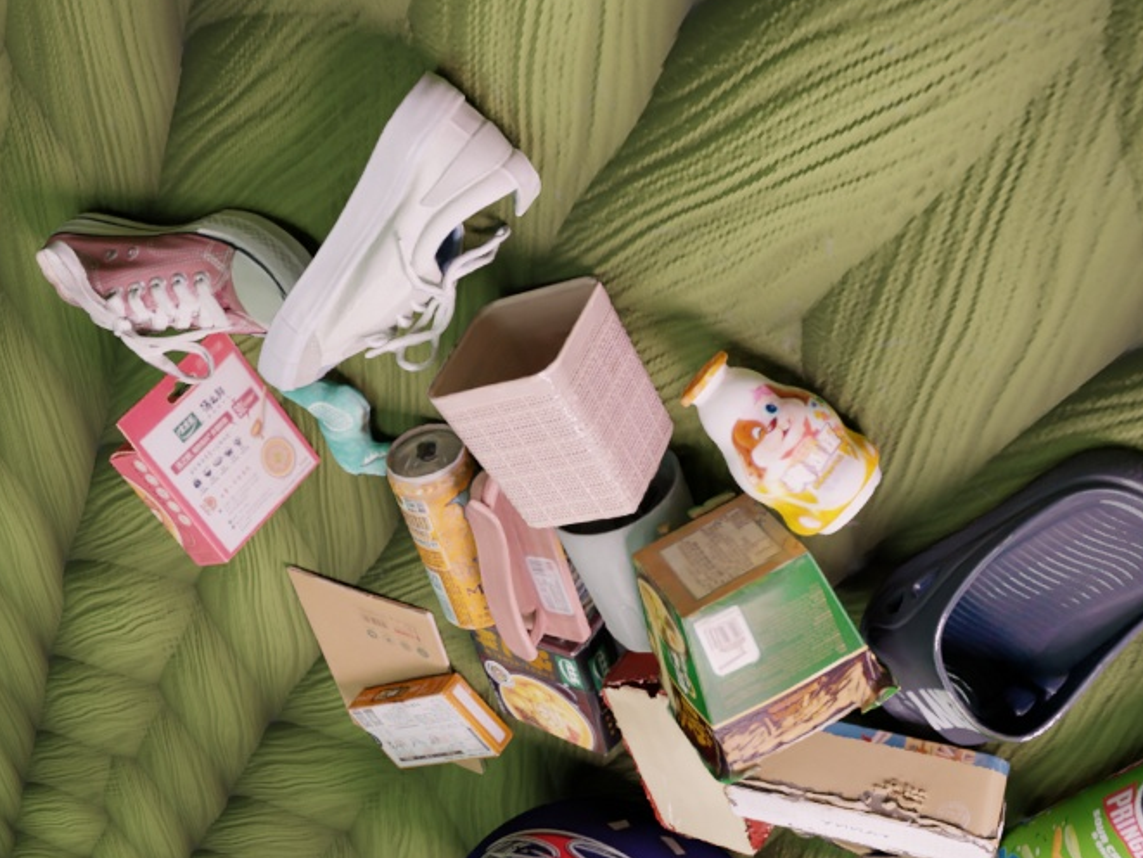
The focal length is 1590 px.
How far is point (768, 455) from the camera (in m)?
0.81
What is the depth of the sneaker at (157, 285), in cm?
103.9
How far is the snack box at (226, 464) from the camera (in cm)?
112.5
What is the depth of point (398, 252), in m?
0.85
